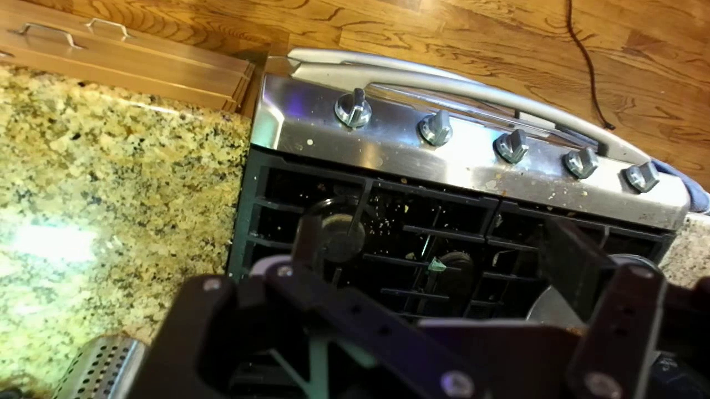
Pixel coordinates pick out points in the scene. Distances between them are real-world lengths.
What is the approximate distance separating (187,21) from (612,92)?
159.6 cm

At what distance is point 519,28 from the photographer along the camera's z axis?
1462 mm

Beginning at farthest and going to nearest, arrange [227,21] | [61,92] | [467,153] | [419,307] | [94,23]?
[227,21]
[94,23]
[419,307]
[467,153]
[61,92]

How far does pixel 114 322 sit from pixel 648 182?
2.915ft

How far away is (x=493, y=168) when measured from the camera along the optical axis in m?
0.610

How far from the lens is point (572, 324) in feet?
2.520

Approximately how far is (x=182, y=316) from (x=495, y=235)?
632mm

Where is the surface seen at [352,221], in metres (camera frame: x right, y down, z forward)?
(-0.008, 0.033, 0.617)

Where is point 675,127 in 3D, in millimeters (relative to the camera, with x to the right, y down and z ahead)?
(1356, -314, 1741)

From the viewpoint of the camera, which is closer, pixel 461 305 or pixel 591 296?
pixel 591 296

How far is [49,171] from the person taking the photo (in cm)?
51.9

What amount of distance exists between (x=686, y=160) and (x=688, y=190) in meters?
1.389

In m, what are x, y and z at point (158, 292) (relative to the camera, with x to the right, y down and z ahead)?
(-0.302, 0.139, 0.617)

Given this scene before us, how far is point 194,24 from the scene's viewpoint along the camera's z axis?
1.278 meters

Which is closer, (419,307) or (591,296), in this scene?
(591,296)

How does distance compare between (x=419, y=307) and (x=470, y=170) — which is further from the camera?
(x=419, y=307)

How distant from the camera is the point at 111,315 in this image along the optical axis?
621 mm

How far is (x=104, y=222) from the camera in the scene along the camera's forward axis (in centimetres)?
55.8

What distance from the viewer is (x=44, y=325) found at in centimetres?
60.9

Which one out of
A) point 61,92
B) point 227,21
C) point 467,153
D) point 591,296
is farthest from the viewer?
point 227,21

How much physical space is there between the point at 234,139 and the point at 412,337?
1.634 ft

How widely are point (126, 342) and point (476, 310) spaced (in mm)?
582

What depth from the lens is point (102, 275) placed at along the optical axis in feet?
1.939
